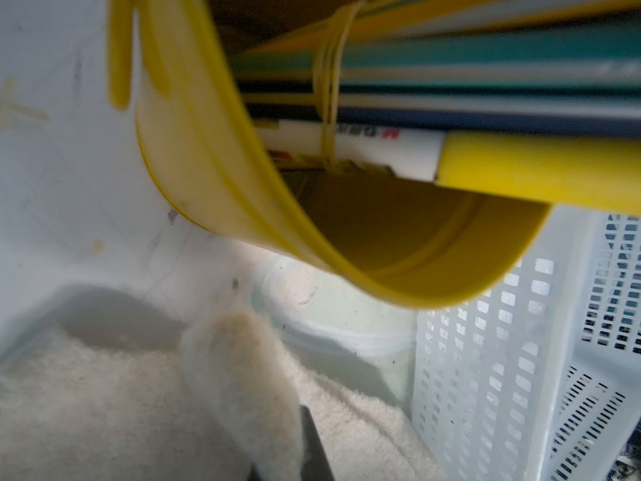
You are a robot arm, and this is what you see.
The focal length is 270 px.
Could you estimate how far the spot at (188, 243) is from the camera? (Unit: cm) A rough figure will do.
13 cm
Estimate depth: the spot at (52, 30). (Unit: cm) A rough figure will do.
9 cm
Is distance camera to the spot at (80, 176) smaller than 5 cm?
no
